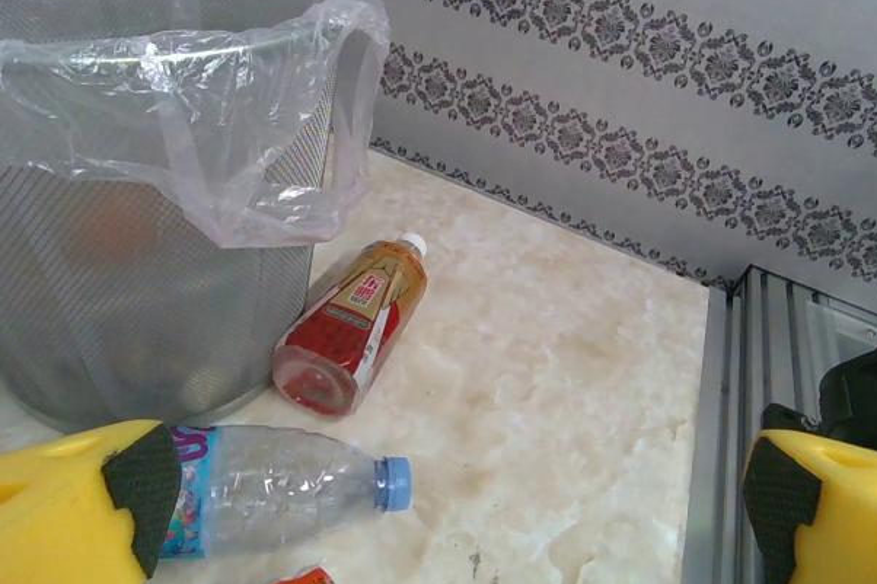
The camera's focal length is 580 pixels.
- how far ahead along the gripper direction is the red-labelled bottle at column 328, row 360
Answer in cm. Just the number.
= 23.7
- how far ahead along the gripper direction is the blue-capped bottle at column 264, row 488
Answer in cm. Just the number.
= 15.4
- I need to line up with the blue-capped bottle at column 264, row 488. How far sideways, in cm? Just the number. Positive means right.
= -10.8
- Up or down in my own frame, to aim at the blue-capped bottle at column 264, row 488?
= down
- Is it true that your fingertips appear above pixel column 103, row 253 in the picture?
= no
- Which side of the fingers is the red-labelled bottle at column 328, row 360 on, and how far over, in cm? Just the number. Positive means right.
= -8.7
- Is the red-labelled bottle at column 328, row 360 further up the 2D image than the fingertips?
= yes
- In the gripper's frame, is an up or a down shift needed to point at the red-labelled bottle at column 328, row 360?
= down
